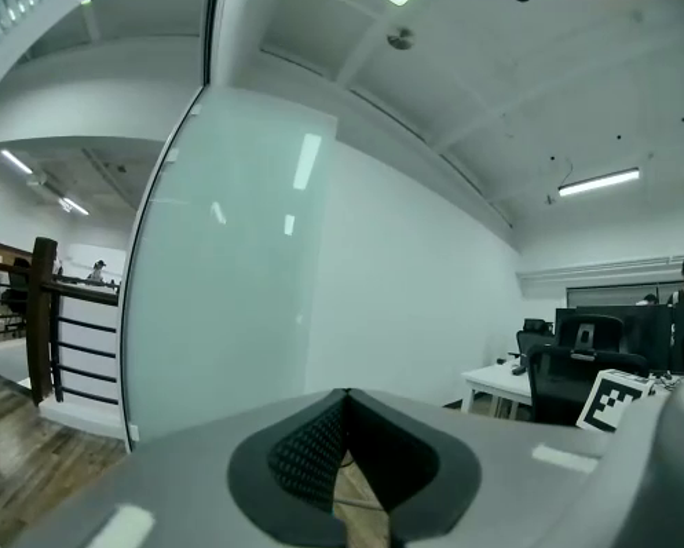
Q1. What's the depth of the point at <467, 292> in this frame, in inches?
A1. Roughly 89.1 in.

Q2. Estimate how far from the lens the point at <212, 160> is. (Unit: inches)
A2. Roughly 35.4 in.

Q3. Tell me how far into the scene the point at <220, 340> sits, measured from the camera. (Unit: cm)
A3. Roughly 84.6 cm.

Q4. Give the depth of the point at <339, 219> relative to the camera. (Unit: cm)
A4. Roughly 156.1 cm.

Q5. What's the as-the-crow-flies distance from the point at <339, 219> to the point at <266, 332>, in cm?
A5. Roughly 99.4 cm.

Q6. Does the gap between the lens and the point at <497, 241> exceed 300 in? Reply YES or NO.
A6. NO.

